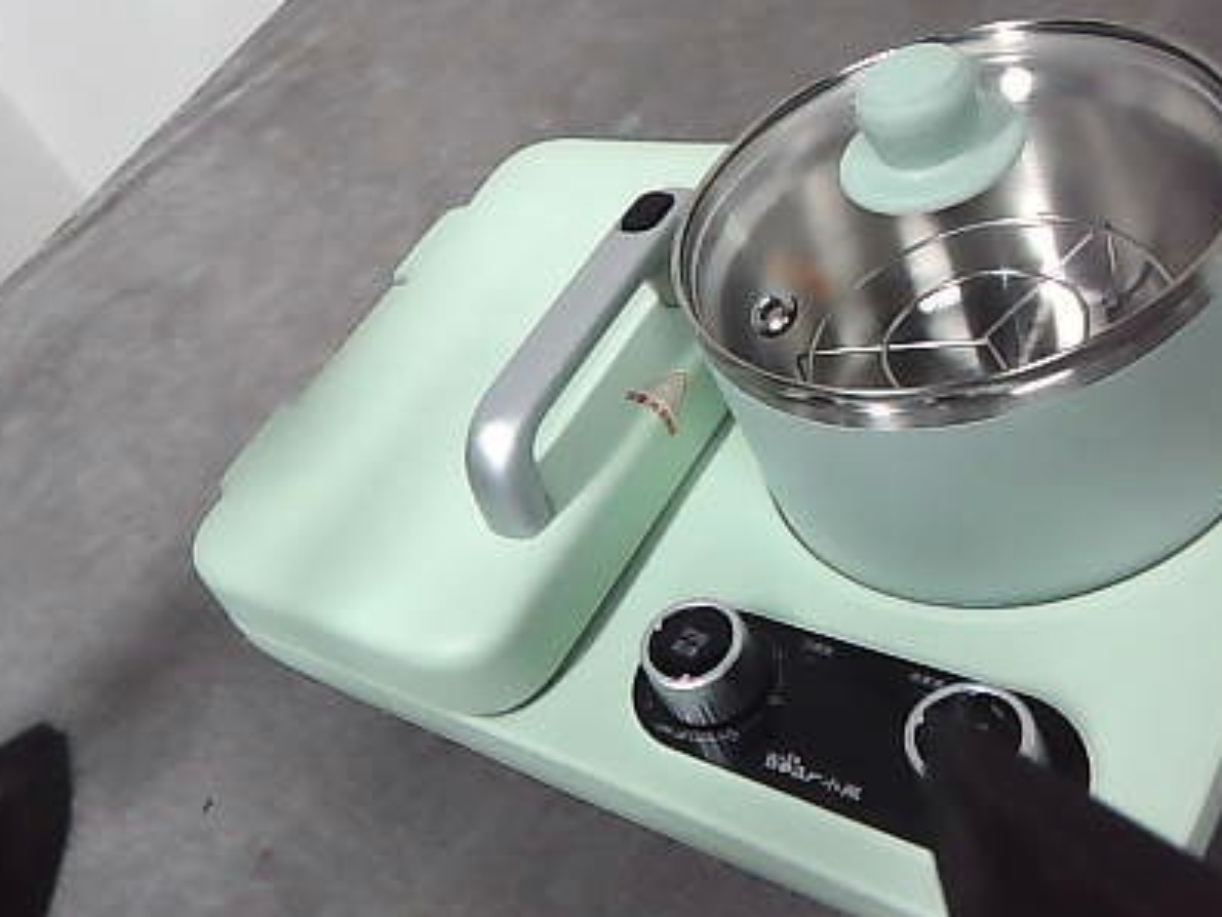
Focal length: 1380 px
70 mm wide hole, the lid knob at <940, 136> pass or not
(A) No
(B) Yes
(B) Yes
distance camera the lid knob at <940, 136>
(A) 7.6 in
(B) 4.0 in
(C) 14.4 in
(C) 14.4 in
